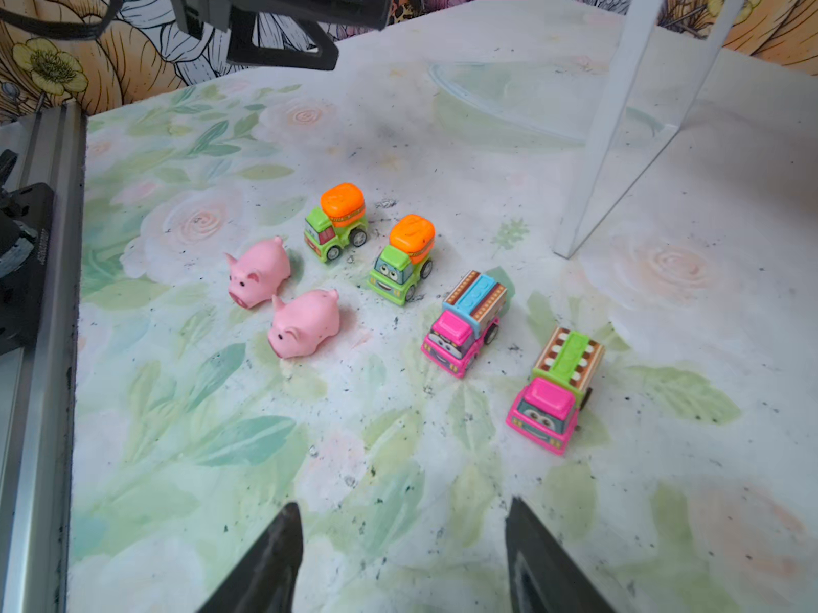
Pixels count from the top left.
Question: how wide would u say the pink pig at <257, 273> is
Answer: about 4.0 centimeters

